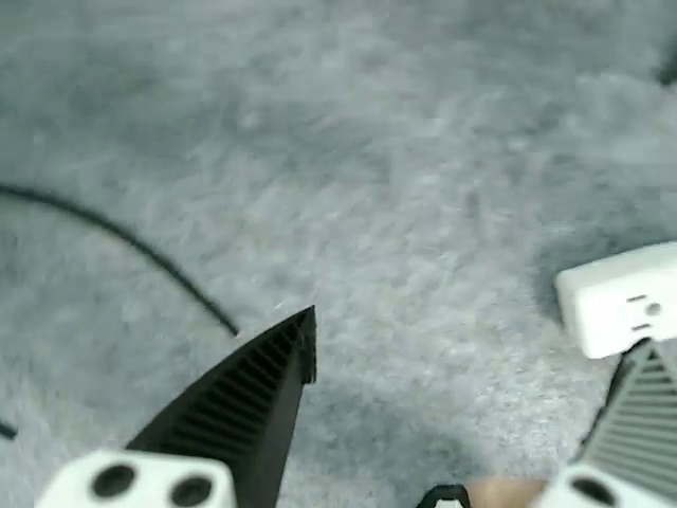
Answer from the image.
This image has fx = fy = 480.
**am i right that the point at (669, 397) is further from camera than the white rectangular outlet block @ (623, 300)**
No.

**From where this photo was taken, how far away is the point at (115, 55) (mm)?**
Looks like 163 millimeters.

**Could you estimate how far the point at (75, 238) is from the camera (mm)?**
About 187 millimeters from the camera.

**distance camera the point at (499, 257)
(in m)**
Estimated at 0.181 meters.

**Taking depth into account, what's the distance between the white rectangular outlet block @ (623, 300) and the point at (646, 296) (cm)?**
~0.8 centimeters

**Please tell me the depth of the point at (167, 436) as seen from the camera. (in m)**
The camera is 0.080 meters from the point at (167, 436).

